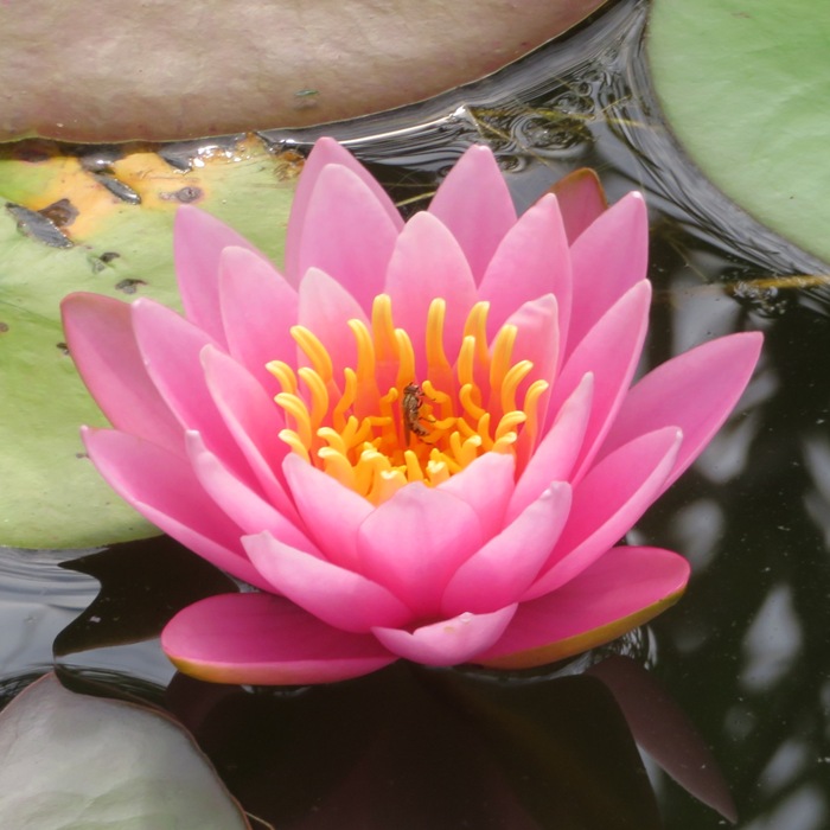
Query: Quick one: is the inner pink petal seen at <476, 206> under 3.3 centimeters wide?
Result: yes
Query: Guess the length of the insect.
Result: 1.1 centimeters
Query: Tell me if the flower center would slide into a 10 centimeters opening without touching the sides.
Result: yes
